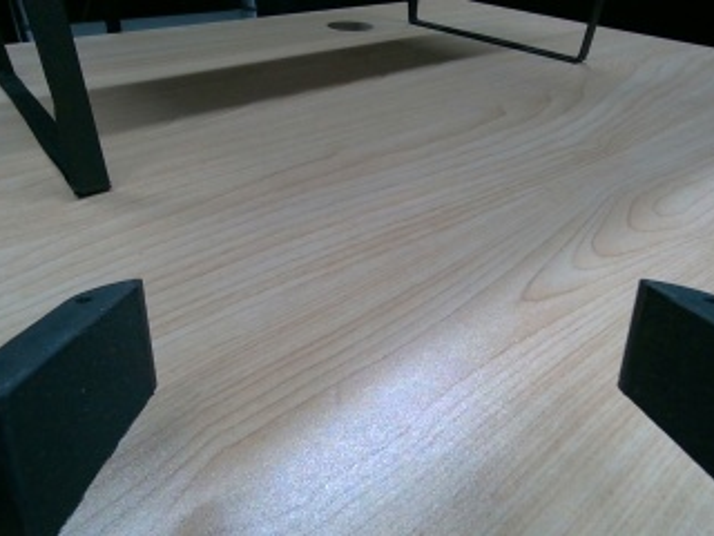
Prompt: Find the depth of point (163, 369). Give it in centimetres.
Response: 17.3 centimetres

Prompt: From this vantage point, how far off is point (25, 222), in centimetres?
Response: 24.3 centimetres

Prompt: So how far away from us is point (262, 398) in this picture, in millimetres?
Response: 166 millimetres

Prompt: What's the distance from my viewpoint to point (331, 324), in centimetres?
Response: 19.6 centimetres

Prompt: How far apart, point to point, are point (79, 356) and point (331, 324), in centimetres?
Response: 13.1 centimetres

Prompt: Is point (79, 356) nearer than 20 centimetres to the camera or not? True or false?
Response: true

